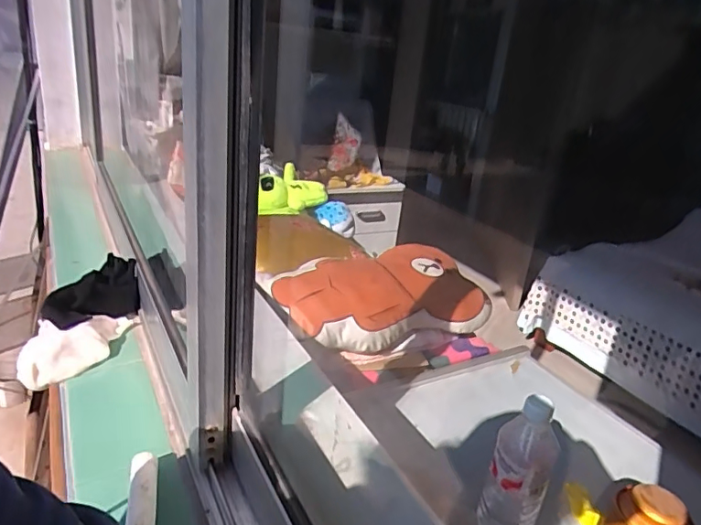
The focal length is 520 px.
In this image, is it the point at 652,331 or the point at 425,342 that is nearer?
the point at 425,342

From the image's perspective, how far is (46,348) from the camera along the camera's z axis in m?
0.685

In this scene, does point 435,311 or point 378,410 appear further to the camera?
point 435,311

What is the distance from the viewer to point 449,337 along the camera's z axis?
3.666ft

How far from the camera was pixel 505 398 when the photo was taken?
968 millimetres

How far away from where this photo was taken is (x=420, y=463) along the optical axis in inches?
31.94

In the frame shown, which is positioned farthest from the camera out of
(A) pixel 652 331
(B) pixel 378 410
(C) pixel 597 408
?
(A) pixel 652 331

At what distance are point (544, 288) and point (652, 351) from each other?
0.533 metres

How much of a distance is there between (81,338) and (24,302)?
6.635 ft

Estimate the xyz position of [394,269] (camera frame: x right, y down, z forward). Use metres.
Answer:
(0.091, 0.014, 1.068)

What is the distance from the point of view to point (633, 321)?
2116 millimetres

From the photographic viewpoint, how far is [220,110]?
0.549 meters

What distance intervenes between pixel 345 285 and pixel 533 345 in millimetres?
1779

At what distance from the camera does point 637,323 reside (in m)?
2.096

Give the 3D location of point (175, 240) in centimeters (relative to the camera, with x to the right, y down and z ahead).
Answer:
(-52.8, -6.8, 156.6)

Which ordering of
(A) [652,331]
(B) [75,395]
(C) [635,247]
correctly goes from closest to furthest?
(B) [75,395] < (A) [652,331] < (C) [635,247]

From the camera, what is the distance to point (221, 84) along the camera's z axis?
1.571ft

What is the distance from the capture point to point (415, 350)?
3.500 ft

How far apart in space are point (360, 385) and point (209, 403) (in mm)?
465

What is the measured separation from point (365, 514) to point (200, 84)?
448 millimetres

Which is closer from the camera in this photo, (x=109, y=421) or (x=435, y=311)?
(x=109, y=421)

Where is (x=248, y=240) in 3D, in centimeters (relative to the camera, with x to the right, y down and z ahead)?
(-9.2, -2.0, 47.1)
